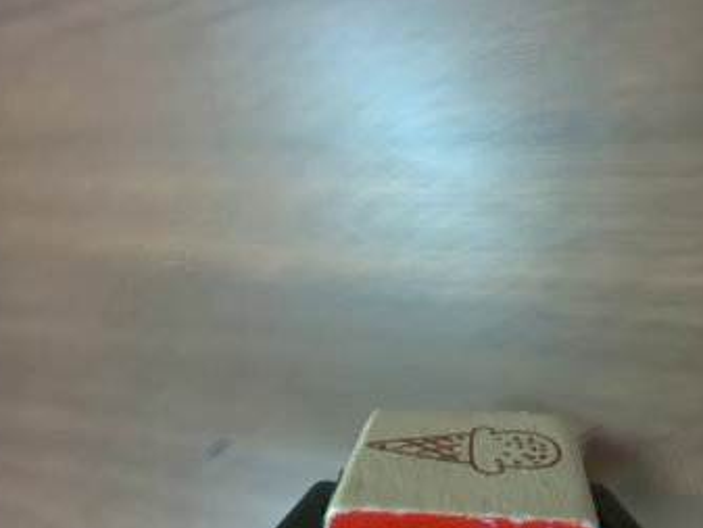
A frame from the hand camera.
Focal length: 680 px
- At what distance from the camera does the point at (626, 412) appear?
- 19.5 cm
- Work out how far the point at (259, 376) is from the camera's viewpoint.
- 27.5 cm
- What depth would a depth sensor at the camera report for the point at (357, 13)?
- 23.9 cm
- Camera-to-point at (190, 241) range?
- 29.1 cm
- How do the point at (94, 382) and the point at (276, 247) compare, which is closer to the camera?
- the point at (276, 247)
